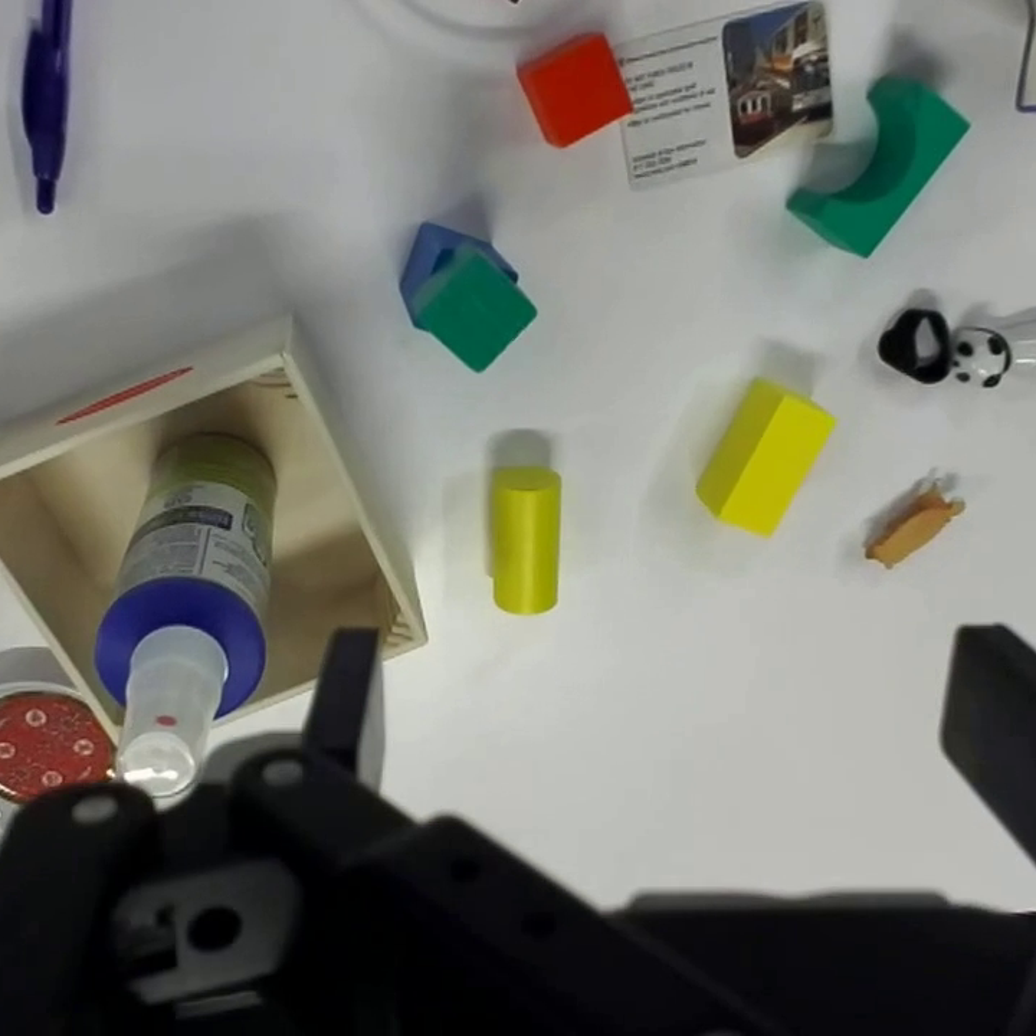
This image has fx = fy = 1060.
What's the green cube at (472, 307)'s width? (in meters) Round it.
roughly 0.03 m
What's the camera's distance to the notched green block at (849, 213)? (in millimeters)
roughly 408 mm
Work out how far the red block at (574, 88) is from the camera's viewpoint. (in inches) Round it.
roughly 15 in
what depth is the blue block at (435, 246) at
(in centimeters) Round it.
roughly 37 cm
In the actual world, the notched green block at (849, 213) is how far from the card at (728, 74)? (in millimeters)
roughly 71 mm
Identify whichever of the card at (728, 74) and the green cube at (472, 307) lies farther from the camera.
the card
